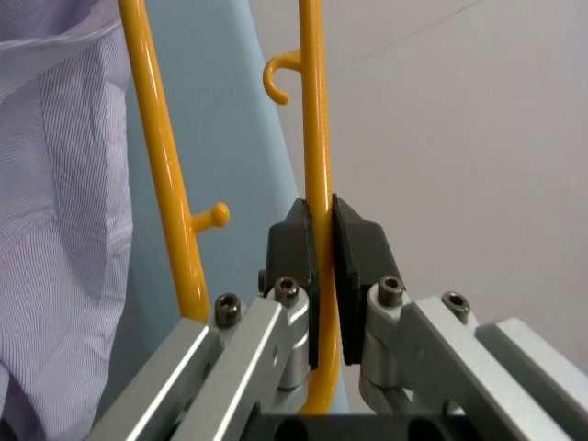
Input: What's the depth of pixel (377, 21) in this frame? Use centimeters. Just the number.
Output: 76.1
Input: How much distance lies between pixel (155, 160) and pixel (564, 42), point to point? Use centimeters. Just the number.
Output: 95.4
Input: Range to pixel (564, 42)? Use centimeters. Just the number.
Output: 70.0
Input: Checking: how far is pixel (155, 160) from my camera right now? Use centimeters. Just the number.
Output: 12.7
